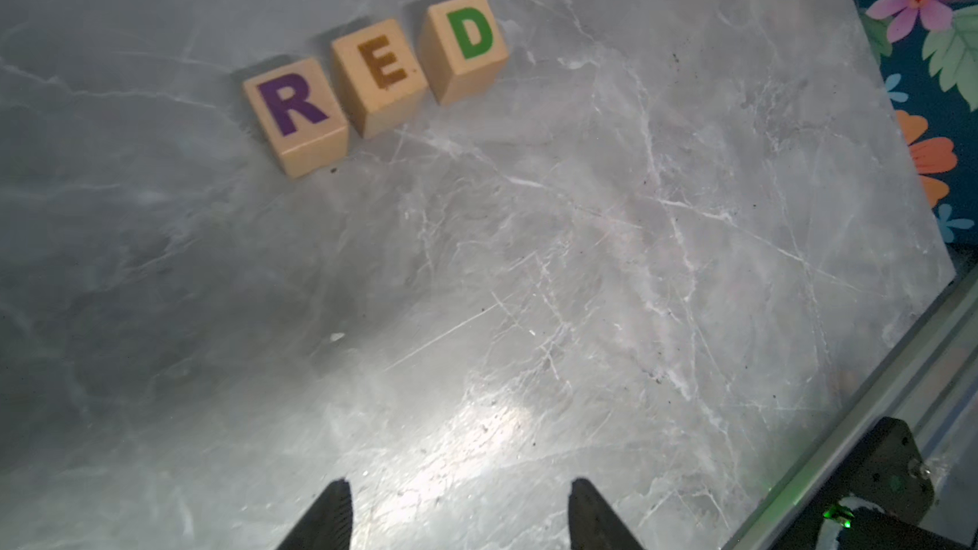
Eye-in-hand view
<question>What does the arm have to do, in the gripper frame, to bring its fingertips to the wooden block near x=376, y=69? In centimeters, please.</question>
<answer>Left 3.7 cm; up 9.0 cm; forward 11.6 cm</answer>
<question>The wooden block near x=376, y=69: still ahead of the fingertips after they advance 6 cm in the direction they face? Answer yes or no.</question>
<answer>Yes</answer>
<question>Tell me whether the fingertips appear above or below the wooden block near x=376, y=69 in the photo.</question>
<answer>Below</answer>
